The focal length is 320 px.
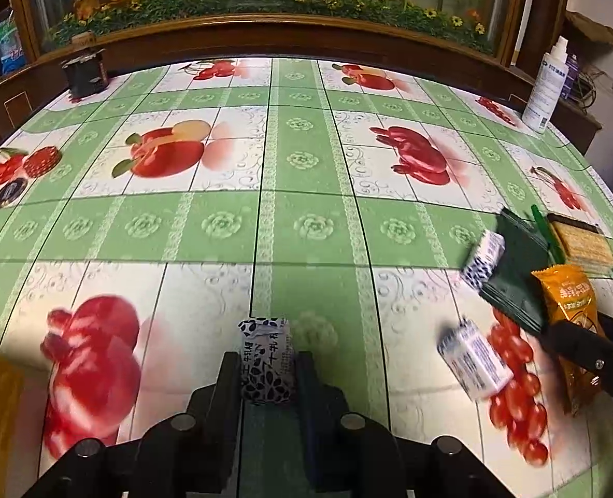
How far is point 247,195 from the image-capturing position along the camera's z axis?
0.644 feet

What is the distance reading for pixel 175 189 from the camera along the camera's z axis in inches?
7.72

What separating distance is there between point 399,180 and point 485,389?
0.515 feet

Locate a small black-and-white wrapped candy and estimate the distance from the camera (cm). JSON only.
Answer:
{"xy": [265, 347], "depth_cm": 11.7}

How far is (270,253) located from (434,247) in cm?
9.9

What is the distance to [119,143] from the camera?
0.765ft

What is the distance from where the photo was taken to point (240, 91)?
12.31 inches

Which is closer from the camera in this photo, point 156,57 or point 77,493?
point 77,493

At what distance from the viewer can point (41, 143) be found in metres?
0.239

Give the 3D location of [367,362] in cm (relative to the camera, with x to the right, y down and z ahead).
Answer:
(2.8, 4.9, 13.3)

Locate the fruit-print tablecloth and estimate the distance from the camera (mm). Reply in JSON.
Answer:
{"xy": [312, 228], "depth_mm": 183}

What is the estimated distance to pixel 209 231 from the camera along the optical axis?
0.173 meters

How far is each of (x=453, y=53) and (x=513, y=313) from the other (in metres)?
1.170

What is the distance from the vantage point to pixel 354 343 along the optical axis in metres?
0.139

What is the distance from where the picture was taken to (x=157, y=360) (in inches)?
4.80

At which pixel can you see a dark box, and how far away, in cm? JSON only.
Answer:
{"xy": [85, 73], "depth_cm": 29.9}

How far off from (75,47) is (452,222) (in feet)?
1.553

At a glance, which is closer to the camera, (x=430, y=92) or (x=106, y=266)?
(x=106, y=266)

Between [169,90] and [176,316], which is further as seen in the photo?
[169,90]

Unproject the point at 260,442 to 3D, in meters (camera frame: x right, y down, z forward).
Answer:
(-0.016, 0.074, 0.106)
